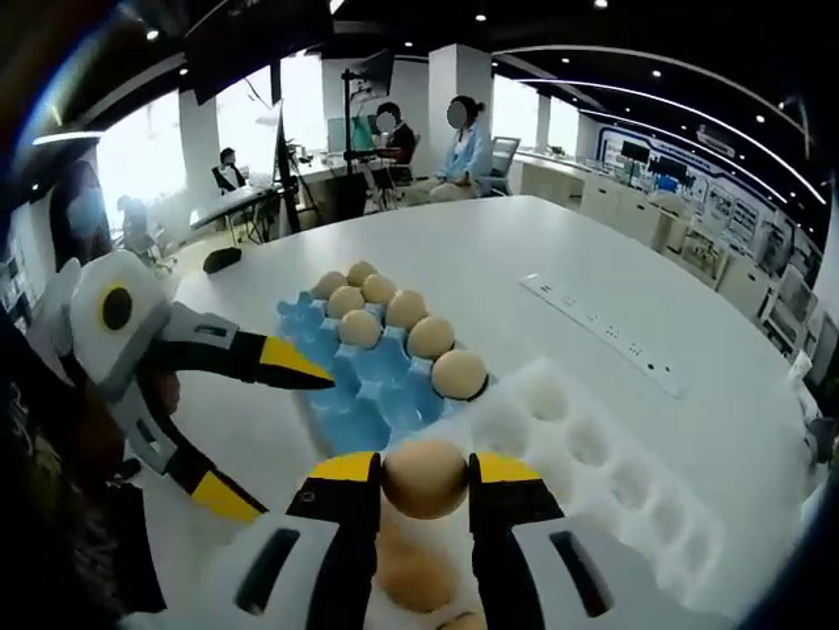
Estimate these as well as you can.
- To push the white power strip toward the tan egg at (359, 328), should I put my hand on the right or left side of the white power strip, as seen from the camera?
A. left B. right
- B
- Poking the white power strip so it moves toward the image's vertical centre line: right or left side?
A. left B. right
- B
